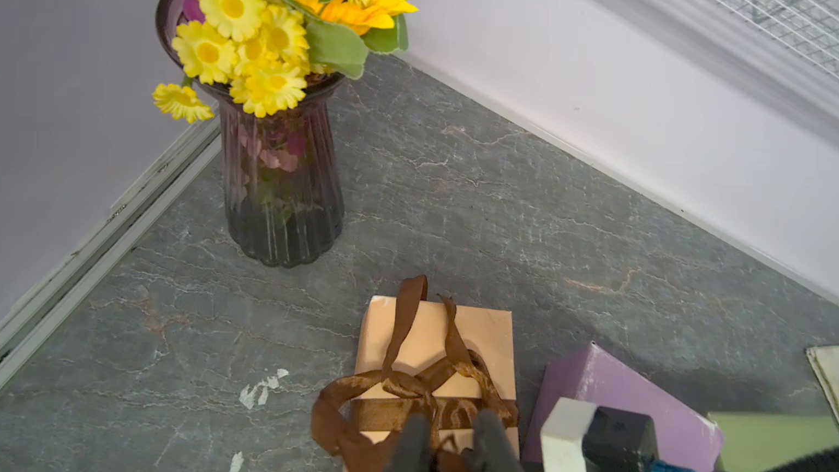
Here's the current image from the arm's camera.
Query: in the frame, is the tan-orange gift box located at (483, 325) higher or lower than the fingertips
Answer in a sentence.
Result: The tan-orange gift box located at (483, 325) is higher in the frame.
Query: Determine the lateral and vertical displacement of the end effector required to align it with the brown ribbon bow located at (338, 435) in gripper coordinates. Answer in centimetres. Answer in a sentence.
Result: In the end effector's frame, pointing the fingers straight at the brown ribbon bow located at (338, 435) calls for a shift of 7.3cm to the left and 15.0cm down.
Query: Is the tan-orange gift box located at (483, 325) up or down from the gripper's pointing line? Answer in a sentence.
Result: In the tool frame, the vertical direction toward the tan-orange gift box located at (483, 325) is down.
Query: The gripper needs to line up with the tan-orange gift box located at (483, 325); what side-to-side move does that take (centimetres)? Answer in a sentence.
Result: For the fingers to line up with the tan-orange gift box located at (483, 325), the hand should shift 3.6cm to the right.
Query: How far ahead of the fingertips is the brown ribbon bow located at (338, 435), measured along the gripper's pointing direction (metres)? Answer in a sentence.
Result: The approach-axis offset between the TCP and the brown ribbon bow located at (338, 435) is 0.106m.
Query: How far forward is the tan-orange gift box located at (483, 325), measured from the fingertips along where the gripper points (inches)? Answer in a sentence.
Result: Along where the gripper points, the separation between its tips and the tan-orange gift box located at (483, 325) is 7.4in.
